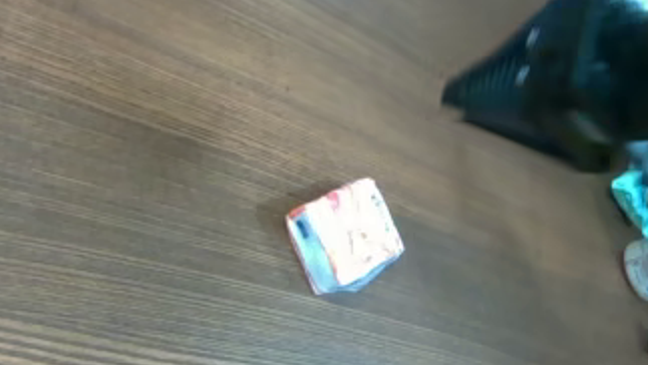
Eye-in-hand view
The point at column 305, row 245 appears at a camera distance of 39.7 centimetres.
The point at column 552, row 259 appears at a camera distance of 61.0 centimetres.
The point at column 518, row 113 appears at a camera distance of 30.5 centimetres.
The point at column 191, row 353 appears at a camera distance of 32.9 centimetres.
